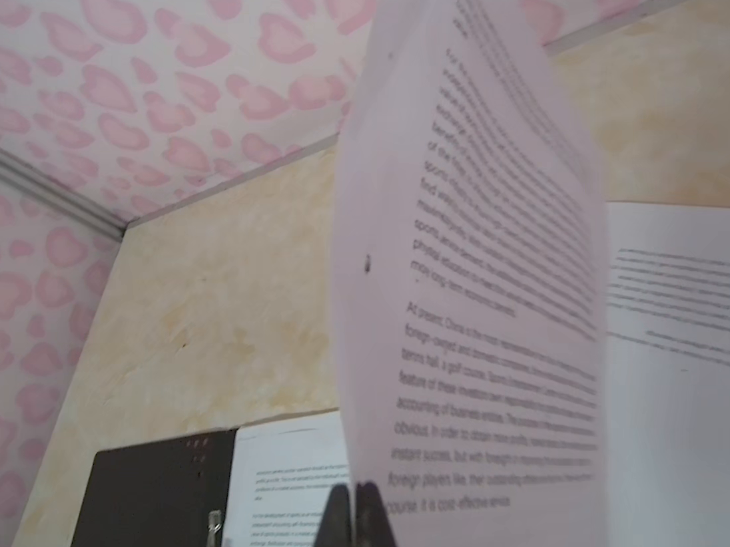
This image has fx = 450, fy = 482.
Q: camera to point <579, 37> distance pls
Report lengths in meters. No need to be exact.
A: 0.42 m or so.
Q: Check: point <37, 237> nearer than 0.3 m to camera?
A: no
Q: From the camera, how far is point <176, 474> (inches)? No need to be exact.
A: I'd say 19 in.
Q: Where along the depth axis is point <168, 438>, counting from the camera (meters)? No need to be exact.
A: The depth is 0.51 m.
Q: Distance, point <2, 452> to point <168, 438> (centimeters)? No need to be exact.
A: Best guess: 38 cm.
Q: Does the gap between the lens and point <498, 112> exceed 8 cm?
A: yes
